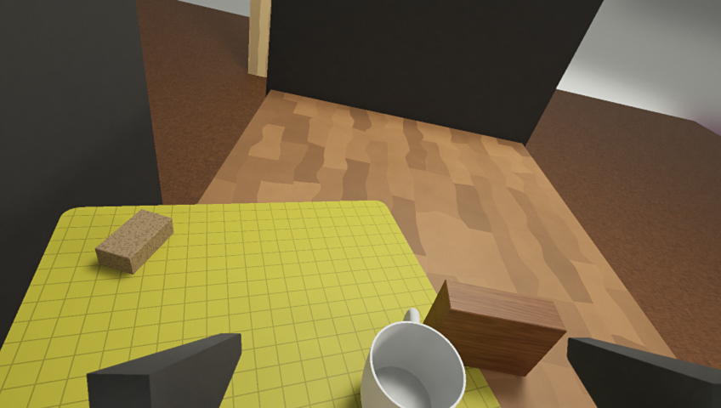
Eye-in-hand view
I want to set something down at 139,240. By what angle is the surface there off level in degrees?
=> 1°.
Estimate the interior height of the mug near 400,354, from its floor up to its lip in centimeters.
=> 6.4 centimetres.
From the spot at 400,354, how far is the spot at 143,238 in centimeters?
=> 30.0 centimetres.
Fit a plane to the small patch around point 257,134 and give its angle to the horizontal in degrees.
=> 0°.
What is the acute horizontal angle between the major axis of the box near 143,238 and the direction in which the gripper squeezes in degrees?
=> 80°.
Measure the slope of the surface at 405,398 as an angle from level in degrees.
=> 0°.
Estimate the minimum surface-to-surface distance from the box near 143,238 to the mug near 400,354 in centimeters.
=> 26.1 centimetres.
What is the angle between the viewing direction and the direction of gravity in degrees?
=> 54°.
